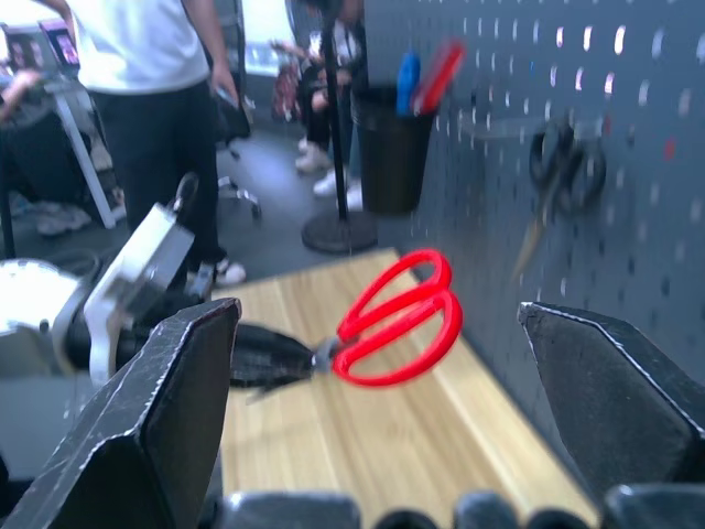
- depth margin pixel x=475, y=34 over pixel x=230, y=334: 271 mm.
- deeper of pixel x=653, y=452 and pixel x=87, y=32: Pixel x=87, y=32.
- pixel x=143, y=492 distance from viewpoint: 60 mm.
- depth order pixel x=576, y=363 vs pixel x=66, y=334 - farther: Pixel x=66, y=334.
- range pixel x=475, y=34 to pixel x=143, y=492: 411 mm.
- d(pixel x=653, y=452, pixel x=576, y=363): 21 mm.
